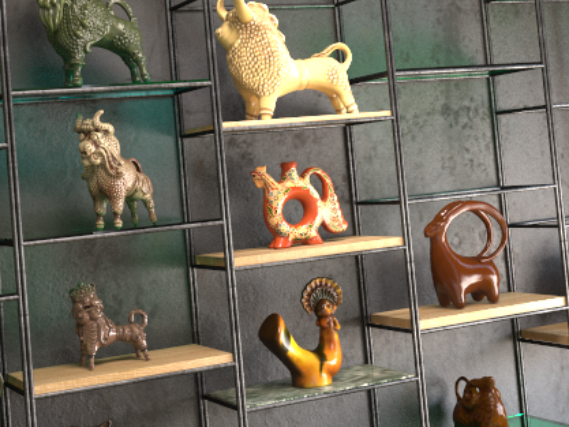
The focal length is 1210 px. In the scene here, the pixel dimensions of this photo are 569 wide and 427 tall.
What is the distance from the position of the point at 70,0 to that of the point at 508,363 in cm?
168

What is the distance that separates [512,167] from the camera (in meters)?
3.61

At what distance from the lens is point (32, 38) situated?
300 cm

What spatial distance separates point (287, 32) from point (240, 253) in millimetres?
638

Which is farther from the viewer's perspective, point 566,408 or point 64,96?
point 566,408

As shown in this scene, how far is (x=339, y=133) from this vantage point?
3.36m

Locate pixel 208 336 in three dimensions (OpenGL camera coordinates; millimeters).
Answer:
(-198, -315, -3193)

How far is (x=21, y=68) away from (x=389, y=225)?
112 cm

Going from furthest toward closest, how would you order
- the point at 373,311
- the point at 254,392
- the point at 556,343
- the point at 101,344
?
1. the point at 556,343
2. the point at 373,311
3. the point at 254,392
4. the point at 101,344

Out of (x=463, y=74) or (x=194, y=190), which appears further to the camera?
(x=463, y=74)

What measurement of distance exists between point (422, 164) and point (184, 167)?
728 mm

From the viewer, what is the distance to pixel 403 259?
344 centimetres

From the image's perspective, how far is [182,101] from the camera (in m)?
3.16

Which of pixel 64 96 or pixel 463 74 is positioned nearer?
pixel 64 96

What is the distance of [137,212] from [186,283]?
227 mm

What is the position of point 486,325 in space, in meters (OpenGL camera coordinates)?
(0.59, -0.32, -3.56)

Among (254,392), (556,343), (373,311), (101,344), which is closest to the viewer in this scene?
(101,344)

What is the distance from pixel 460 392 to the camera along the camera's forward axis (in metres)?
3.52

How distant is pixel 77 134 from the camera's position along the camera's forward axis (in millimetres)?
3045

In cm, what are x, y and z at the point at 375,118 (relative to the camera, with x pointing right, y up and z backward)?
(24, 25, -310)

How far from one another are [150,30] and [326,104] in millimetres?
542

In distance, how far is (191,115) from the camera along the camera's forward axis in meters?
3.18

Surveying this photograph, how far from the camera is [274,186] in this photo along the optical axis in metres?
3.11
